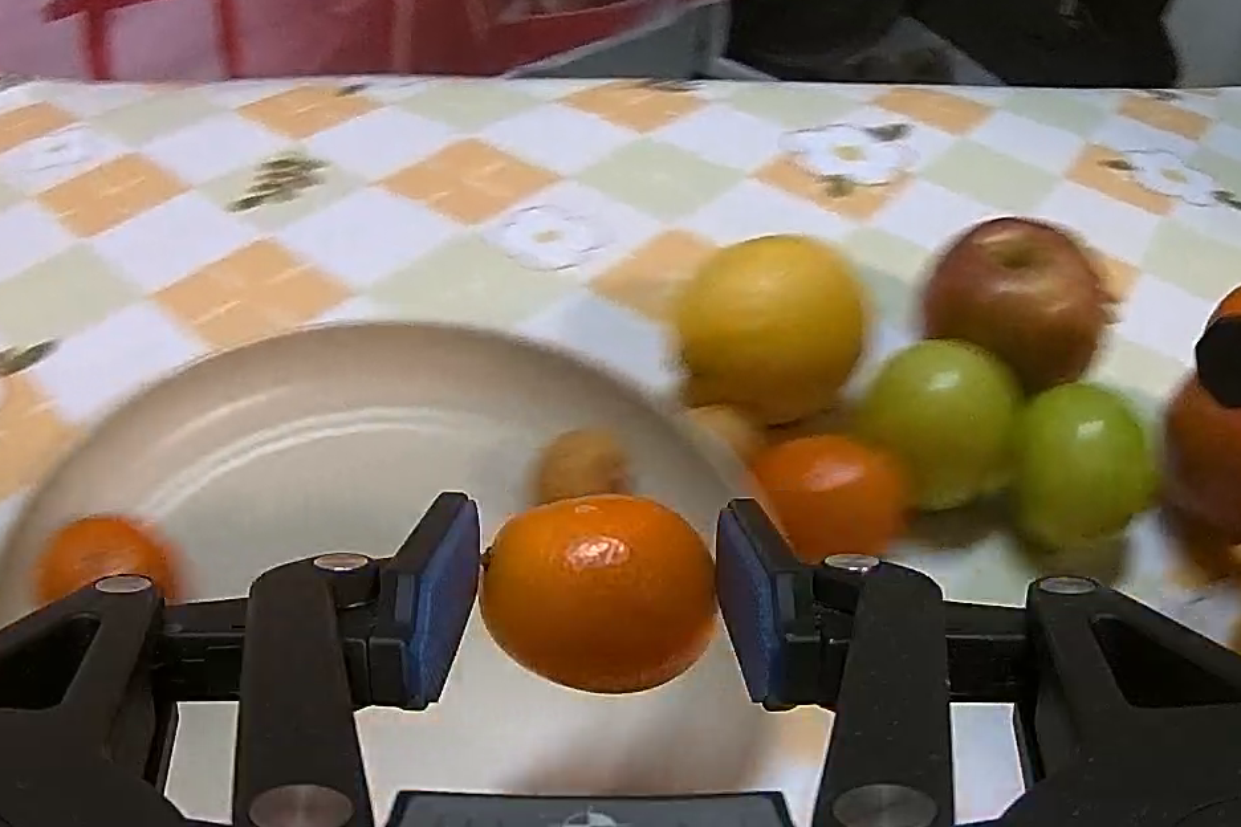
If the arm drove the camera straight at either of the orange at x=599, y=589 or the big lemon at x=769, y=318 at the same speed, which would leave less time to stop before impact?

The orange.

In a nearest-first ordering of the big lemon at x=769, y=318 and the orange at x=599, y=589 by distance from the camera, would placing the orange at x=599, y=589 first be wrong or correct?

Correct.

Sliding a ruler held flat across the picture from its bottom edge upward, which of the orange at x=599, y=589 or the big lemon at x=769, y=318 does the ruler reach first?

The orange.

